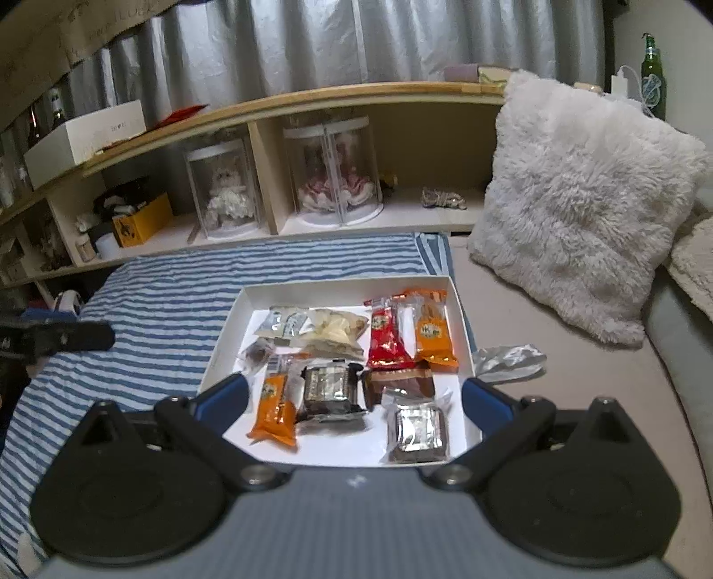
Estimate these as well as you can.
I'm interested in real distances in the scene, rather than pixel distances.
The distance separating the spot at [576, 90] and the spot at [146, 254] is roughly 97.2 cm.
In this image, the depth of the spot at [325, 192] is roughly 66.0 cm.
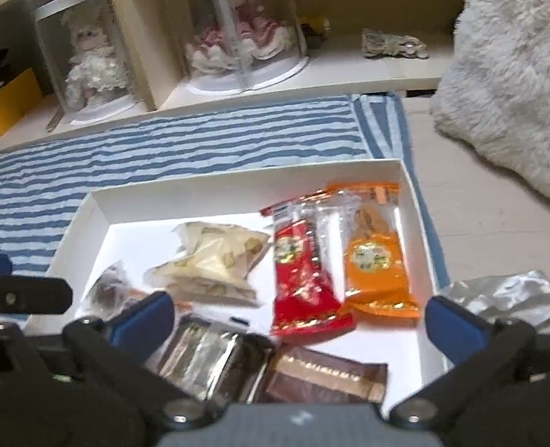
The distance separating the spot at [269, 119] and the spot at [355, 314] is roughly 29.3 cm.
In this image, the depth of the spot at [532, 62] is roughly 27.6 cm.
